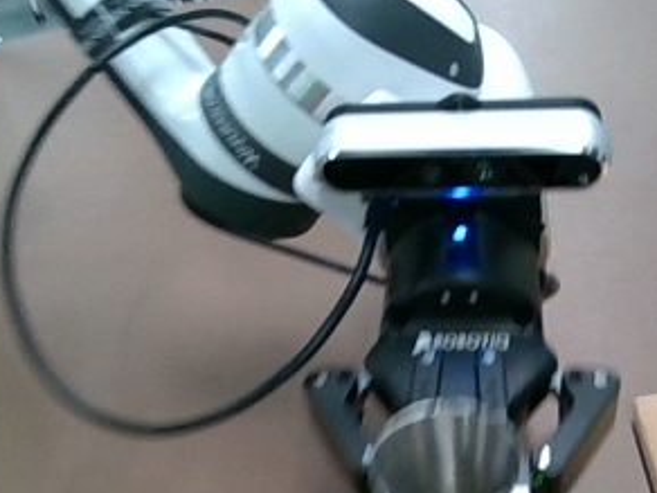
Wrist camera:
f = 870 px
Prompt: Is the surface at (273, 12) nearer than 0.3 metres to the camera or not? Reply YES or NO.
Response: NO

Prompt: What's the range from the camera to the surface at (259, 273)?
Response: ~0.716 metres

Prompt: Report the depth value at the surface at (595, 426).
Response: ~0.292 metres

Prompt: does the surface at (644, 73) sit further than 1.2 metres away from the lens
Reply YES or NO.
Response: NO

Prompt: What's the camera depth reading for the surface at (451, 453)?
Response: ~0.275 metres

Prompt: Report the depth value at the surface at (536, 309).
Response: ~0.344 metres

Prompt: Give me the range from the camera to the surface at (293, 458).
Response: ~0.527 metres

